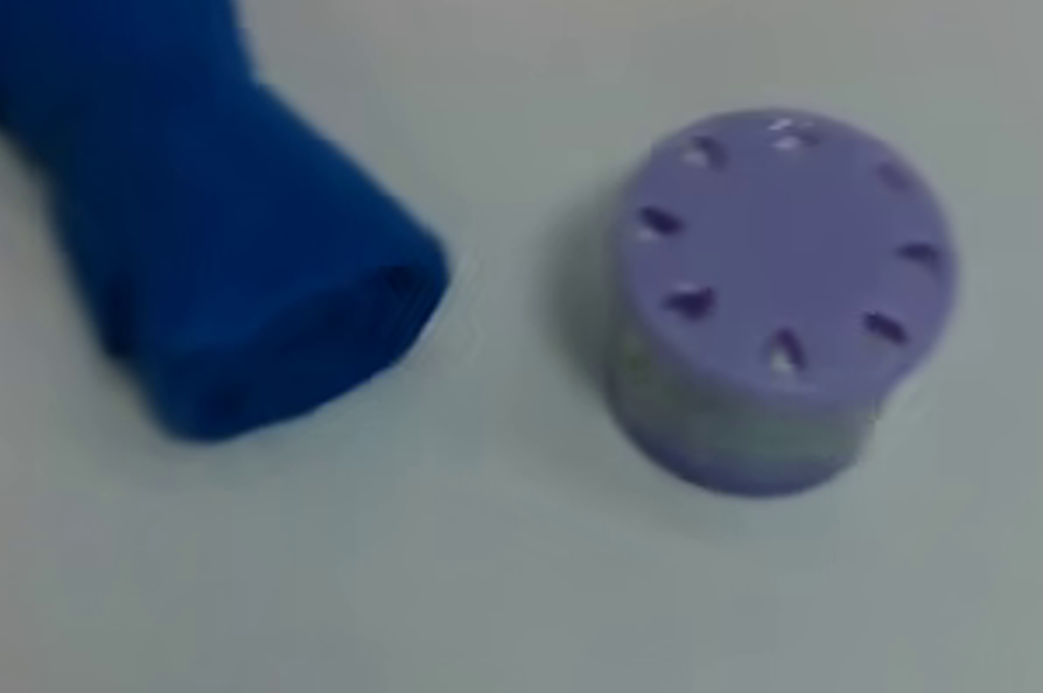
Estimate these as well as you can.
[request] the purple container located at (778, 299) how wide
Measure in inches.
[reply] 2.7
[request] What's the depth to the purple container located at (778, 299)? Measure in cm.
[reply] 42.1
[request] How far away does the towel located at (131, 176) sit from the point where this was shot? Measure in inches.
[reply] 16.8
